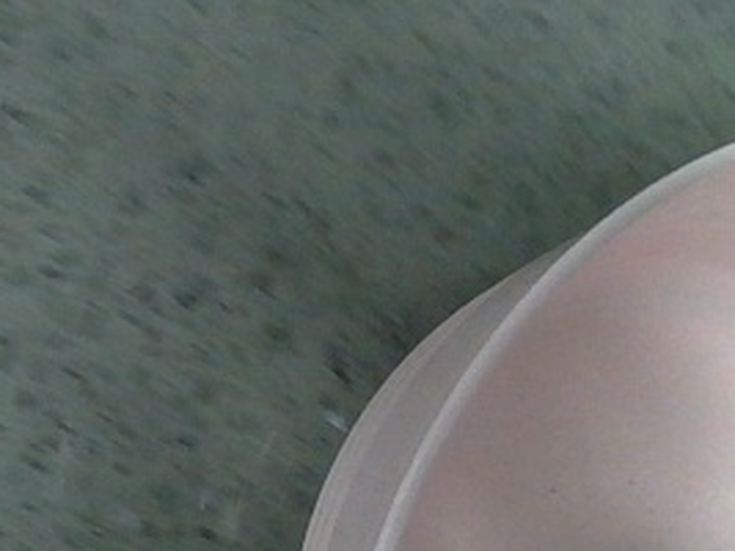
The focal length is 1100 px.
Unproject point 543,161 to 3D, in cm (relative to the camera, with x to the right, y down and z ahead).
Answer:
(2.4, -1.6, 16.2)

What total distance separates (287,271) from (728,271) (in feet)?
0.18

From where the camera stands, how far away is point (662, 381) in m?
0.15

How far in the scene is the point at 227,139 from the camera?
151mm

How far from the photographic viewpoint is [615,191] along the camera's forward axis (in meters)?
0.16

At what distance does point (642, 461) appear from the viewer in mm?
151

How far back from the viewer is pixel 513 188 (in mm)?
160

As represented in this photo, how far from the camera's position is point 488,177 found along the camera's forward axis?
0.16m

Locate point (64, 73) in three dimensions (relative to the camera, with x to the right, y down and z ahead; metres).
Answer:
(-0.041, -0.027, 0.147)

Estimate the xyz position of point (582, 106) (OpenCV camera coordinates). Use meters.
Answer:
(0.030, -0.024, 0.164)

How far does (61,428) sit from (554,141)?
8.0cm

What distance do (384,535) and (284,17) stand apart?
8.9cm

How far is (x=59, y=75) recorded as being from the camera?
147 millimetres

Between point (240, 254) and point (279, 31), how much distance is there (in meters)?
0.03

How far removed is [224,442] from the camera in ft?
0.48

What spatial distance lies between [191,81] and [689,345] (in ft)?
0.25

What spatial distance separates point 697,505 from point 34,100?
4.12 inches

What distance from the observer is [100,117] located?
5.81 inches
